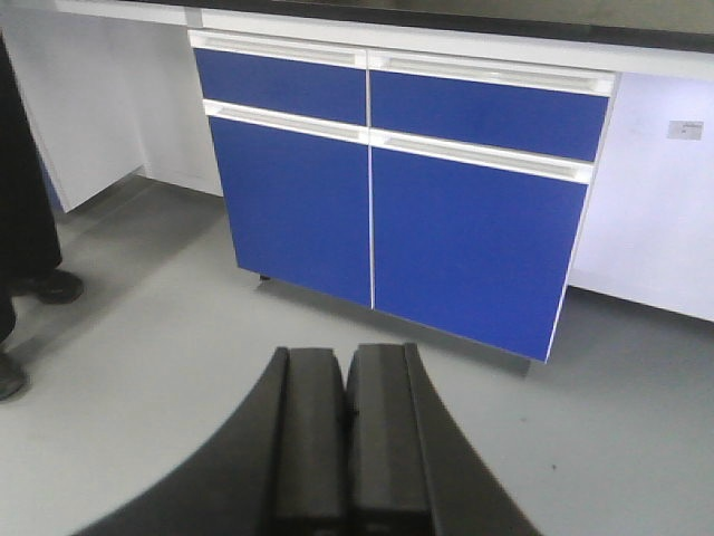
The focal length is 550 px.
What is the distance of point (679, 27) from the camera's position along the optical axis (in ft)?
2.36

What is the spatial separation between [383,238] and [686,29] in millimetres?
624

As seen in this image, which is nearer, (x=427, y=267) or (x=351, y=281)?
(x=427, y=267)

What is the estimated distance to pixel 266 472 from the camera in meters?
0.07

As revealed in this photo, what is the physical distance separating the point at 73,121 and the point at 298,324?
2.972 ft

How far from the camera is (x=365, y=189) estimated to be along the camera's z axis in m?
1.10

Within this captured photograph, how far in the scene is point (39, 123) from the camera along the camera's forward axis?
5.017 ft

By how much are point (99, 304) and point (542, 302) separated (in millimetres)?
1126

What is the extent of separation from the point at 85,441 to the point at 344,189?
2.446ft

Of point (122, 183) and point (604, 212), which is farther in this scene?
point (122, 183)

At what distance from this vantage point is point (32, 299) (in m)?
1.53

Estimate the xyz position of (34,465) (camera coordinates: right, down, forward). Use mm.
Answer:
(-620, 440, 1109)

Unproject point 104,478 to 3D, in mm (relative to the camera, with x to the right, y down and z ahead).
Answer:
(-464, 452, 1075)

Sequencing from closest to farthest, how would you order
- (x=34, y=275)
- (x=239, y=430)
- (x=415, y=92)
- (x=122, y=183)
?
(x=239, y=430)
(x=415, y=92)
(x=34, y=275)
(x=122, y=183)

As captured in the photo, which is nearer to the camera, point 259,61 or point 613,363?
point 259,61

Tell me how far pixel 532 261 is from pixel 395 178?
298mm

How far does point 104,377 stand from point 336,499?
4.446ft

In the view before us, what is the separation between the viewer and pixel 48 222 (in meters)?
1.44

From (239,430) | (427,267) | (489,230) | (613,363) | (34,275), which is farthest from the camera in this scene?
(34,275)

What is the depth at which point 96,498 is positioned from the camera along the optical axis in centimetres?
104.0

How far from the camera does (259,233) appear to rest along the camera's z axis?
131.7 cm

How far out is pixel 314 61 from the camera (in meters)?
0.99

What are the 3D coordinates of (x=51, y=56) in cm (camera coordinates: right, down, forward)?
(-78.8, -51.0, 149.7)
